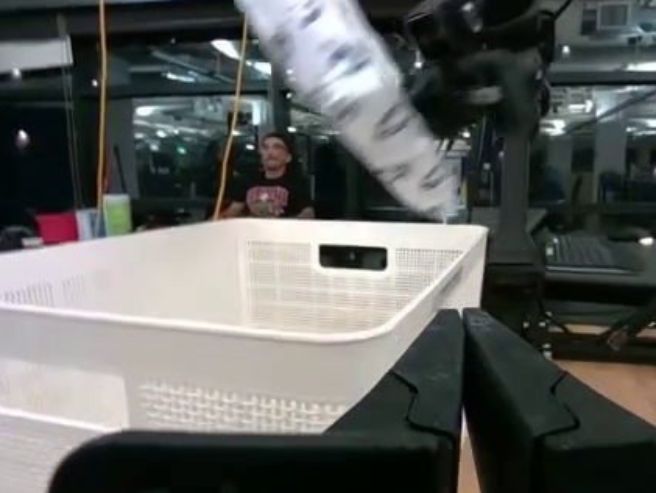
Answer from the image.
more distant of the point at (592, 116) / the point at (5, 114): The point at (5, 114).
camera depth of the point at (620, 14): 3.04 meters.
estimated 3D distance, the point at (620, 14) to the point at (592, 116): 0.68 meters.
measured distance the point at (5, 114) to the point at (557, 152): 3.73 meters.
camera-nearest of the point at (231, 404) and the point at (633, 211): The point at (231, 404).
the point at (557, 152) distance to camera: 3.19 meters.
the point at (78, 130) to the point at (231, 404) straight line: 3.91 meters.
the point at (78, 130) distance from lens: 3.65 meters.
